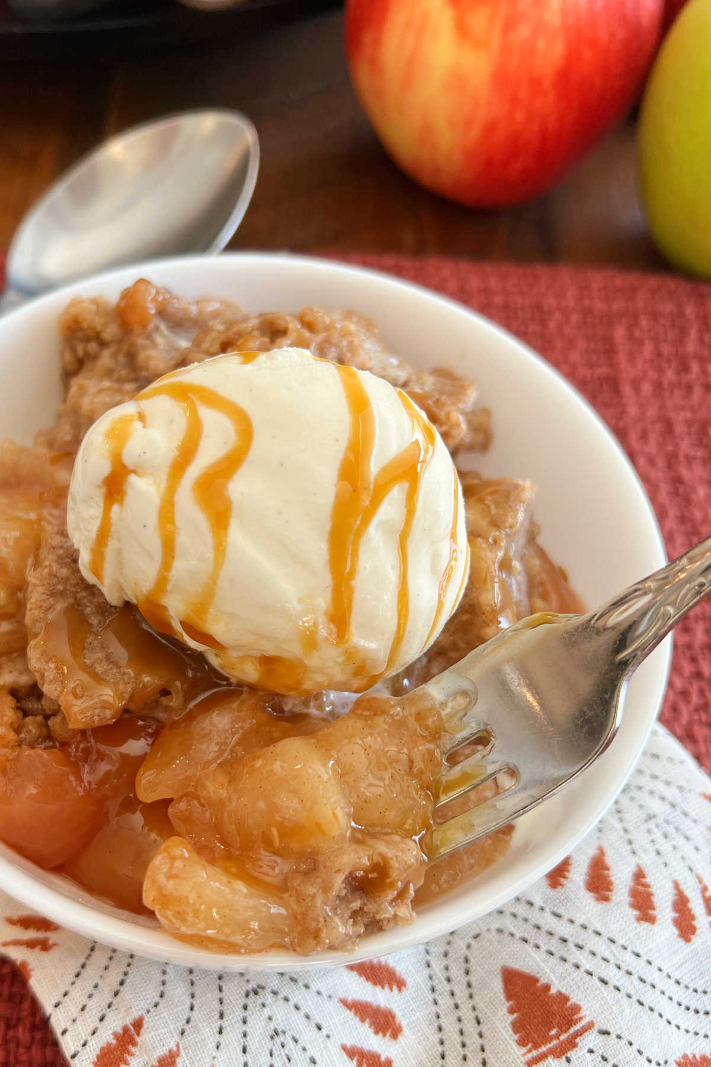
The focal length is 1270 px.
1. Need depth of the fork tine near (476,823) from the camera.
Its depth is about 19.9 cm.
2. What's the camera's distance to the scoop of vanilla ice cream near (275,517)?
About 19.4 cm from the camera.
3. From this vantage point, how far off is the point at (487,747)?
Its depth is about 20.3 cm.
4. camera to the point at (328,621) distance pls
19.8 cm, roughly.
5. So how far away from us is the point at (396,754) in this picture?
Depth: 19.9 cm.
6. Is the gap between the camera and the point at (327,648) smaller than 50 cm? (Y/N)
Y
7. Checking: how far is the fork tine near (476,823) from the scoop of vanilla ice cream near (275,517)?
Just about 5.7 cm.
